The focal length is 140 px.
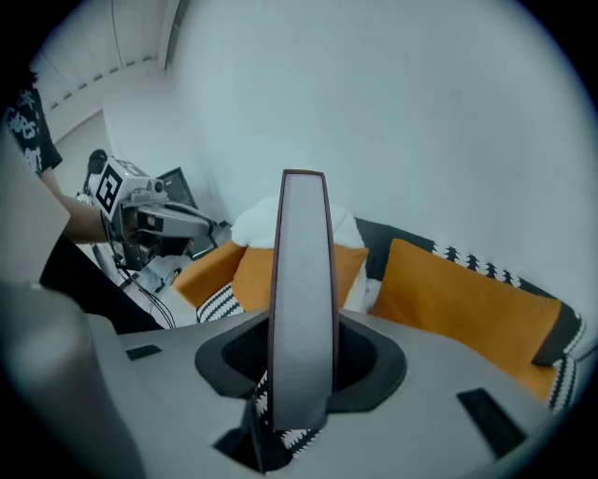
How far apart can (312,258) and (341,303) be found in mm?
356

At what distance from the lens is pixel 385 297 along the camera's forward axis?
1.038 ft

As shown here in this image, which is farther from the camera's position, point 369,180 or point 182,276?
point 182,276

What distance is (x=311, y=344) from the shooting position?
0.07 meters

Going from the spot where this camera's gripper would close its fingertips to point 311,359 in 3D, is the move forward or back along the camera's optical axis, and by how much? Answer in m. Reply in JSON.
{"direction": "back", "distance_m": 0.041}

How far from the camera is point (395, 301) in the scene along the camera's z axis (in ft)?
0.94

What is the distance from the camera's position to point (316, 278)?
8.6cm

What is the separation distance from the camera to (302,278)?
0.279ft

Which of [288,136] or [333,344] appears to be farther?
[288,136]

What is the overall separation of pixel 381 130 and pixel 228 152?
0.92 meters

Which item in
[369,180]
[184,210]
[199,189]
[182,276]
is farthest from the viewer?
[199,189]

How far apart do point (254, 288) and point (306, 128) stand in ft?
1.95

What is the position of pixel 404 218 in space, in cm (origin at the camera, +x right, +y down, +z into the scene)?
(30.5, -6.0, 35.4)

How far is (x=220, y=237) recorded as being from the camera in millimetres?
1924

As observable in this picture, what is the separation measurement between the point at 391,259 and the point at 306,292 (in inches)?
13.20

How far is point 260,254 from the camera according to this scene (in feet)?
1.74

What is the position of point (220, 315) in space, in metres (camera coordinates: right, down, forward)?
(-0.355, 0.344, 0.539)

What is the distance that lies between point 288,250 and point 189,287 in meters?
0.72

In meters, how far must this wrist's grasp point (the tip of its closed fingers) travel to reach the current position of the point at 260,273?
0.42

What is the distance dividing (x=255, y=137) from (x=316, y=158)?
363 millimetres

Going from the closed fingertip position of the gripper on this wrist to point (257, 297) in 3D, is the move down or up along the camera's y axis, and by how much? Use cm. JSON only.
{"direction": "down", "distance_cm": 15.4}

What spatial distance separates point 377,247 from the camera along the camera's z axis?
39.2cm

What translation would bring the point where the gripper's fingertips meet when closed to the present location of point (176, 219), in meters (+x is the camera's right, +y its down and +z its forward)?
(-0.144, -0.077, 0.033)

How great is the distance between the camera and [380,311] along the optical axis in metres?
0.32

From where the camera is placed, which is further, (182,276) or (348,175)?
(182,276)

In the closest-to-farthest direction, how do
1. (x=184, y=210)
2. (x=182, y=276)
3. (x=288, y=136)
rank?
(x=184, y=210)
(x=288, y=136)
(x=182, y=276)

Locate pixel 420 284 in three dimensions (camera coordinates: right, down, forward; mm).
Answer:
(272, 103, 250)
